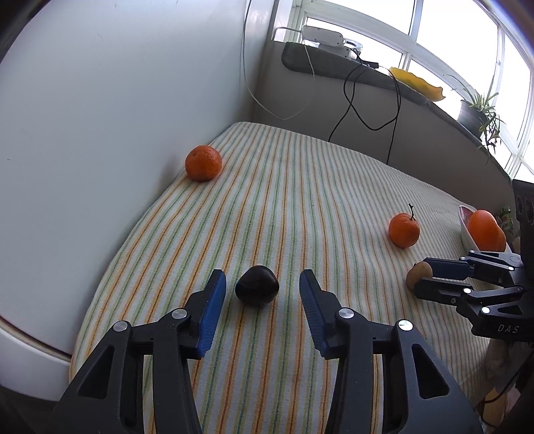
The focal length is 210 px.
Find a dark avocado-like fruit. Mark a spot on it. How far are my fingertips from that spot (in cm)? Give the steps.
Where the fingertips would meet: pixel (262, 275), depth ≈ 13.1 cm
Dark avocado-like fruit: pixel (256, 288), depth ≈ 10.8 cm
Forward = object depth - fingertip depth = 10.8 - 13.1 = -2.3 cm
Right of the fingertips ≈ -0.3 cm
Down from the fingertips ≈ 0.1 cm
Distance = √(forward² + right² + down²) = √((-2.3)² + (-0.3)² + 0.1²) = 2.3 cm
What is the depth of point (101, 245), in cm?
11.6
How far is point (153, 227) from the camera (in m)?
0.146
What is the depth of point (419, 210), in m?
0.243
